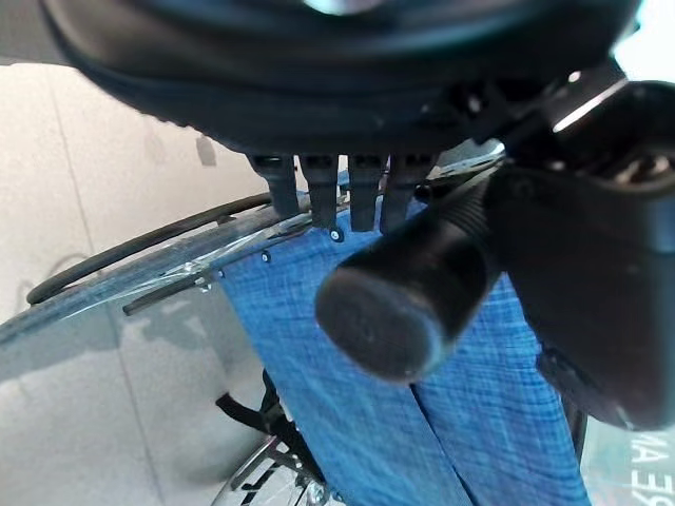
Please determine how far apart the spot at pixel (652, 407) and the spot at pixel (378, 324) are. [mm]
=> approx. 57 mm
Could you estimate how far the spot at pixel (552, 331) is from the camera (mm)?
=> approx. 69 mm
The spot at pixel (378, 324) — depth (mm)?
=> approx. 59 mm
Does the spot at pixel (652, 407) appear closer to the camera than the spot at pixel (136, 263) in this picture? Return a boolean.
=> true
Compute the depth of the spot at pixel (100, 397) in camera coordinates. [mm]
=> approx. 522 mm
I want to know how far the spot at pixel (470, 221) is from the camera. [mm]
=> approx. 72 mm
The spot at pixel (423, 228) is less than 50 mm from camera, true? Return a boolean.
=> false
